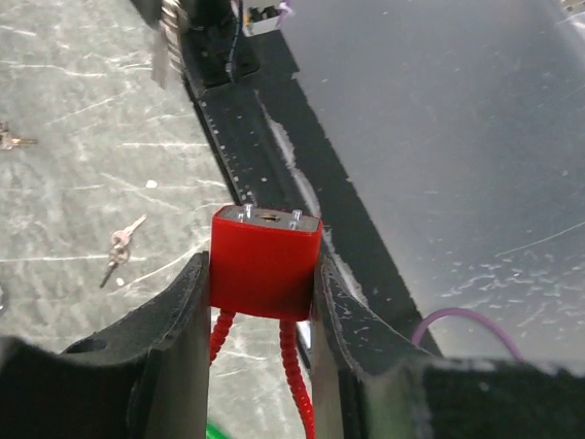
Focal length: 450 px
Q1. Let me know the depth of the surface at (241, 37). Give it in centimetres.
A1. 52.5 cm

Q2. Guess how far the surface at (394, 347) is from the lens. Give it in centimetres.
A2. 7.8 cm

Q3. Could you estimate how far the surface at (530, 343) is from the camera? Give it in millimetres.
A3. 448 mm

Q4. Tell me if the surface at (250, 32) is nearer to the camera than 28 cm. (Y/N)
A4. N

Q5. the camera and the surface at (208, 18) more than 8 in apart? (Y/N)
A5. Y

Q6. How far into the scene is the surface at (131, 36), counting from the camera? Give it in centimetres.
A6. 52.9 cm

